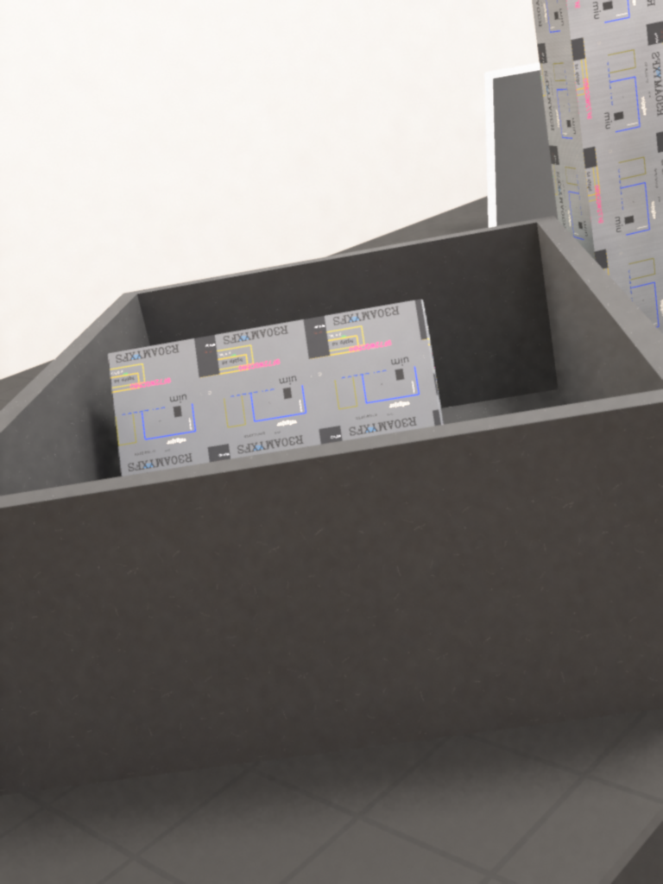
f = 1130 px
Give me the depth of the box at column 274, row 388. Report lengths in centimetres.

60.5

If you measured straight from the box at column 274, row 388 to the spot at pixel column 606, row 705 with a ruler, what would you get? Report lengths in centimetres.

26.1

Is the spot at pixel column 142, row 318 nearer to the camera than the spot at pixel column 606, row 705, or the other way round?

spot at pixel column 606, row 705

